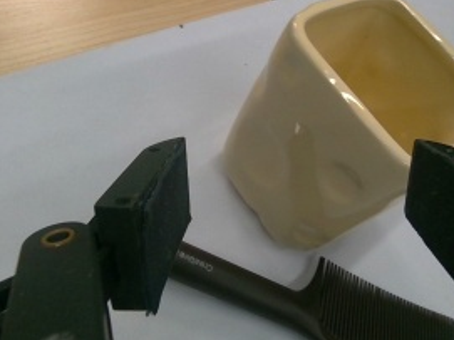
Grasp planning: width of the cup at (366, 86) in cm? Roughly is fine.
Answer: 8 cm
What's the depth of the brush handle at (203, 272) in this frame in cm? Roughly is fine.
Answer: 18 cm
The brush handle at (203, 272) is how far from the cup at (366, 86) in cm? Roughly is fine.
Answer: 13 cm
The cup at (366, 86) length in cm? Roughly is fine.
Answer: 13 cm
